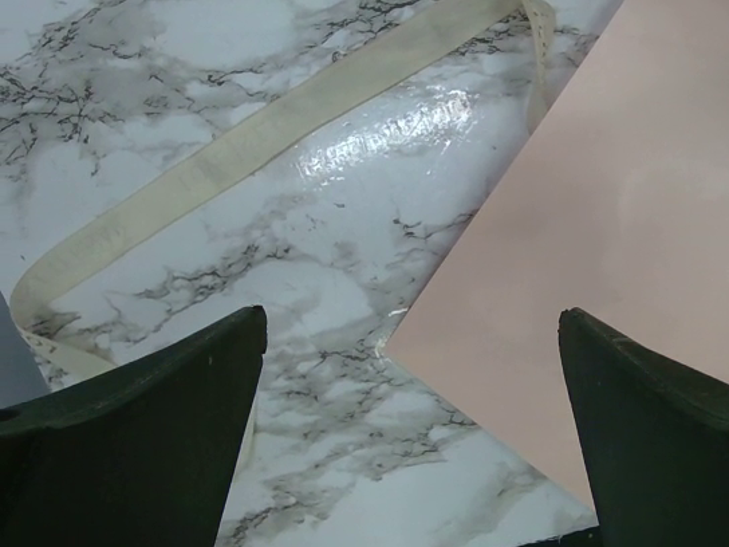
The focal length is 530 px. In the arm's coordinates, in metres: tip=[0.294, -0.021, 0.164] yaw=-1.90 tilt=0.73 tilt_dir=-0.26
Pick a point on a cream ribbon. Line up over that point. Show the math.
Cream ribbon: at (453, 19)
Where the gripper would land: (437, 248)
Error right in the image ≈ 0.009 m
Error up in the image ≈ 0.120 m
Image right, in the arm's axes = (cos(yaw), sin(yaw)) = (cos(-1.90), sin(-1.90)) = (-0.323, -0.946)
Image up, in the arm's axes = (-sin(yaw), cos(yaw)) = (0.946, -0.323)
Move = error right · image right + error up · image up = 0.009 · (-0.323, -0.946) + 0.120 · (0.946, -0.323) = (0.111, -0.047) m
Goal = tip + move = (0.294, -0.021) + (0.111, -0.047) = (0.405, -0.068) m
Distance to move = √(0.111² + (-0.047)²) = 0.121 m
Lined up to begin with (within 0.02 m)? 0.121 ≥ 0.02, so no
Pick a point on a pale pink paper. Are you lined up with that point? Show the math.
Pale pink paper: at (677, 203)
Where the gripper would land: (437, 248)
Error right in the image ≈ 0.130 m
Error up in the image ≈ 0.025 m
Image right, in the arm's axes = (cos(yaw), sin(yaw)) = (cos(-1.90), sin(-1.90)) = (-0.323, -0.946)
Image up, in the arm's axes = (-sin(yaw), cos(yaw)) = (0.946, -0.323)
Move = error right · image right + error up · image up = 0.130 · (-0.323, -0.946) + 0.025 · (0.946, -0.323) = (-0.018, -0.131) m
Goal = tip + move = (0.294, -0.021) + (-0.018, -0.131) = (0.276, -0.152) m
Distance to move = √((-0.018)² + (-0.131)²) = 0.132 m
Lined up (within 0.02 m)? 0.132 ≥ 0.02, so no
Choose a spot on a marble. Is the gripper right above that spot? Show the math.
Marble: at (148, 38)
Where the gripper would land: (437, 248)
Error right in the image ≈ -0.158 m
Error up in the image ≈ 0.115 m
Image right, in the arm's axes = (cos(yaw), sin(yaw)) = (cos(-1.90), sin(-1.90)) = (-0.323, -0.946)
Image up, in the arm's axes = (-sin(yaw), cos(yaw)) = (0.946, -0.323)
Move = error right · image right + error up · image up = -0.158 · (-0.323, -0.946) + 0.115 · (0.946, -0.323) = (0.160, 0.112) m
Goal = tip + move = (0.294, -0.021) + (0.160, 0.112) = (0.454, 0.091) m
Distance to move = √(0.160² + 0.112²) = 0.195 m
Lined up (within 0.02 m)? 0.195 ≥ 0.02, so no
